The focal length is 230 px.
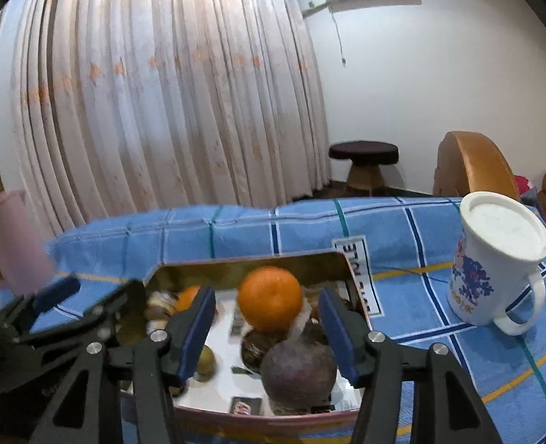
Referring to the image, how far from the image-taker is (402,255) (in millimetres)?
217

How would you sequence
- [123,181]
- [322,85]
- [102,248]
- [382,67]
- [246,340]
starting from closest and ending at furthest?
1. [246,340]
2. [102,248]
3. [123,181]
4. [382,67]
5. [322,85]

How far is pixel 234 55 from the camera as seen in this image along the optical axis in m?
1.278

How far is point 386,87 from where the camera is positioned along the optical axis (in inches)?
69.38

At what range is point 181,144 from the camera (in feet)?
3.860

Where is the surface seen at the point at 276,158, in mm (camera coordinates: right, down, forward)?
(26, -506, 1806)

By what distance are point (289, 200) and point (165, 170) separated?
1207 mm

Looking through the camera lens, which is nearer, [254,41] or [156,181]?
[156,181]

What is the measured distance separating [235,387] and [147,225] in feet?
0.860

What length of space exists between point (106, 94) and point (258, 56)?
116.1 centimetres

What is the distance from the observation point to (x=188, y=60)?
3.379 ft

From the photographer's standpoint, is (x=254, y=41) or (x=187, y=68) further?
(x=254, y=41)

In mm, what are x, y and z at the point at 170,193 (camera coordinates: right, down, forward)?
(-573, -162, 1197)

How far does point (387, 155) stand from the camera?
1.643 meters

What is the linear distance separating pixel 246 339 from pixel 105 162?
3.609 feet

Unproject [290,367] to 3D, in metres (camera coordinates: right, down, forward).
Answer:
(0.010, 0.082, 0.111)

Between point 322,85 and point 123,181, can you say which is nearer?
point 123,181

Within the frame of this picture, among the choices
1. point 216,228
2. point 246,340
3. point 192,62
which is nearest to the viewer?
point 246,340

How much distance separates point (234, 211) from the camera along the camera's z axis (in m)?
0.301

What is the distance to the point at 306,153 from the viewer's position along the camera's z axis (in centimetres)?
211.9

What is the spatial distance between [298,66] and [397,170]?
1416mm

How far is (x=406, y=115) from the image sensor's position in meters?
1.790

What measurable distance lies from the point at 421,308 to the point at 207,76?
4.768 feet
